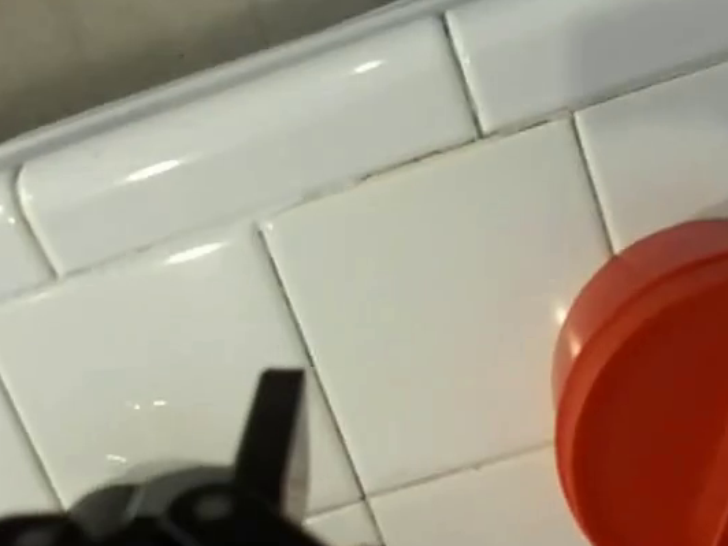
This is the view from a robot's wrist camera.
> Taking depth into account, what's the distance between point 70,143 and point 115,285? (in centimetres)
Estimated: 5.2 centimetres.
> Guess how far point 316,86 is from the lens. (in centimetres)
Maybe 33.0 centimetres.
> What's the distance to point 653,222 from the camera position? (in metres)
I'd say 0.332 metres.
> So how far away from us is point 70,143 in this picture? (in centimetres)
Its depth is about 35.2 centimetres.
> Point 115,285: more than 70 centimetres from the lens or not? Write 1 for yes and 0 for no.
0
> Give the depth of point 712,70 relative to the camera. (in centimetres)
Its depth is about 31.7 centimetres.
